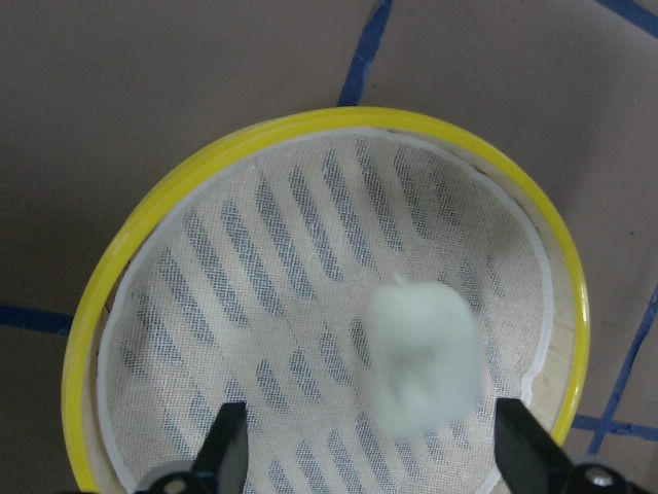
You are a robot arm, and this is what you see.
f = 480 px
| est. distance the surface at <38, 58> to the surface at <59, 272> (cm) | 9 |
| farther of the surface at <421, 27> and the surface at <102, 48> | surface at <421, 27> |
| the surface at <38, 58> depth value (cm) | 19 |
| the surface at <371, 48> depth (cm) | 23 |
